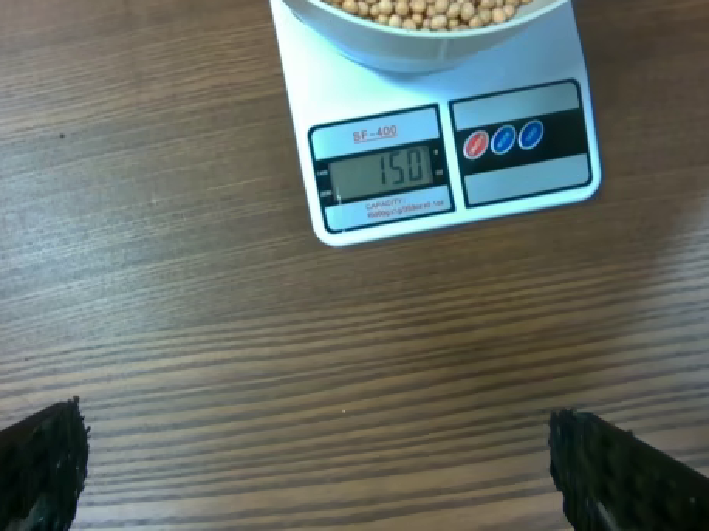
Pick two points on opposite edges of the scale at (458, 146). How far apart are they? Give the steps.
True size ≈ 15.1 cm
Edges: (293, 119), (584, 66)
Size in pixels = √((584 - 293)² + (119 - 66)²) = 296 px
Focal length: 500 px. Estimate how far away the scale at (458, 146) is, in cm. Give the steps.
Depth = focal length · true size / size in pixels = 500 · 15.1 / 296 = 25.5 cm
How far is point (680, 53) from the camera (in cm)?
27.7
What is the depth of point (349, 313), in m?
0.273
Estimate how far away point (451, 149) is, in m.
0.256
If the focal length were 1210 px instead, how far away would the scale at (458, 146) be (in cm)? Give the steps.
Depth = focal length · true size / size in pixels = 1210 · 15.1 / 296 = 61.7 cm
